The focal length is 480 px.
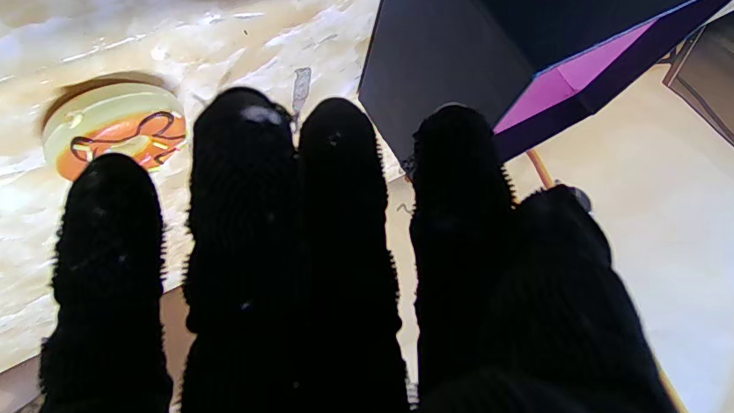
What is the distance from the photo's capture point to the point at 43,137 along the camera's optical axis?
159 mm

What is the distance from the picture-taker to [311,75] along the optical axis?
0.746ft

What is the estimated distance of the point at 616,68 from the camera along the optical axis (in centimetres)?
25.2

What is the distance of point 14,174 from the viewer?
0.591 ft

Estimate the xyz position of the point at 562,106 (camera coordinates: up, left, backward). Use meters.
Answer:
(0.061, -0.118, -0.284)

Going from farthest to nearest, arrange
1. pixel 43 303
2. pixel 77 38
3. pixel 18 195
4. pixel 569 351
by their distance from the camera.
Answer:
pixel 43 303 > pixel 18 195 > pixel 77 38 > pixel 569 351

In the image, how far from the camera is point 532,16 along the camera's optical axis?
14.3cm

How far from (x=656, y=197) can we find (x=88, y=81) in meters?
0.62

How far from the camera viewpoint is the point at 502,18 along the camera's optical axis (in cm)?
14.2

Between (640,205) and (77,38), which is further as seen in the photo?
(640,205)

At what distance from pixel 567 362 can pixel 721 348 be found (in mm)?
575

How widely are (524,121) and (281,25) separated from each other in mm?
161

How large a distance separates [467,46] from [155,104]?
0.356 feet

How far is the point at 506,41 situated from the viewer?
0.14 meters

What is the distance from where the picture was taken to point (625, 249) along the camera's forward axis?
55.4 centimetres

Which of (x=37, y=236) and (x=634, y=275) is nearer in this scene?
(x=37, y=236)

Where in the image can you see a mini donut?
[116, 142]

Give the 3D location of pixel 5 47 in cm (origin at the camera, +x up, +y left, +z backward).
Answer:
(4.4, 9.9, -12.9)
